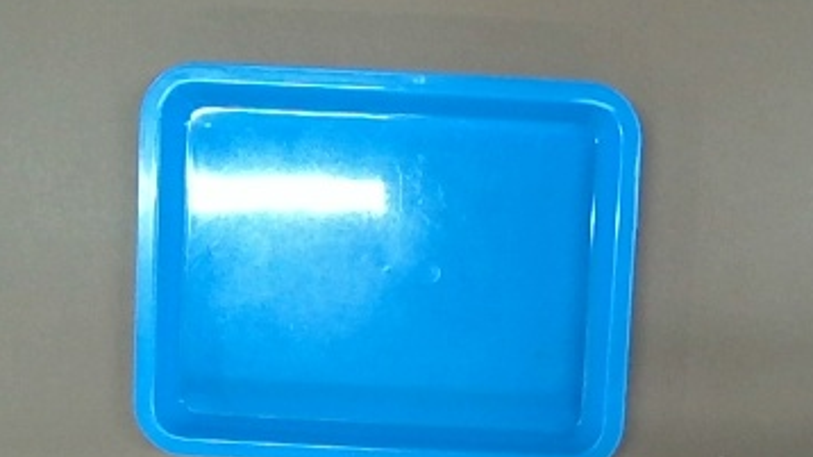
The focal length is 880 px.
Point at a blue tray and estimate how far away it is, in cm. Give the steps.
Position in the image: (387, 255)
Edges: (139, 258), (631, 279)
Size in pixels = sqrt((631 - 139)^2 + (279 - 258)^2) = 492 px
Real size ≈ 33.2 cm
Depth = focal length * real size / size in pixels = 880 * 33.2 / 492 = 59.4 cm
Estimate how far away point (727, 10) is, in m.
0.608
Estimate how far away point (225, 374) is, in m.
0.621
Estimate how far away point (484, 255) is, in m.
0.617
